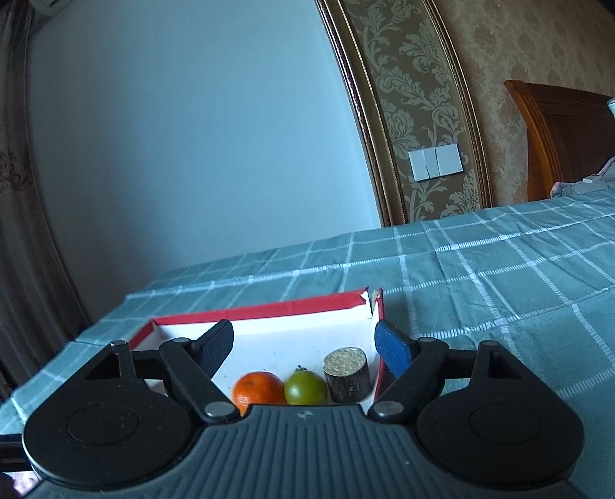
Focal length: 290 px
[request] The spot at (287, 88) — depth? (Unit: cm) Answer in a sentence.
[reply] As far as I can tell, the spot at (287, 88) is 74.8 cm from the camera.
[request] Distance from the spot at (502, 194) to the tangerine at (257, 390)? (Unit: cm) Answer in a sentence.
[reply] From the tangerine at (257, 390) to the spot at (502, 194) it is 102.6 cm.
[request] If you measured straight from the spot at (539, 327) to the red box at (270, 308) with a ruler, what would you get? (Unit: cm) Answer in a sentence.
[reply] The red box at (270, 308) lies at a distance from the spot at (539, 327) of about 29.0 cm.
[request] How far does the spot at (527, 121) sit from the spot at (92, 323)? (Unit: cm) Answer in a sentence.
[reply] Taking depth into account, the spot at (92, 323) and the spot at (527, 121) are 185.3 cm apart.
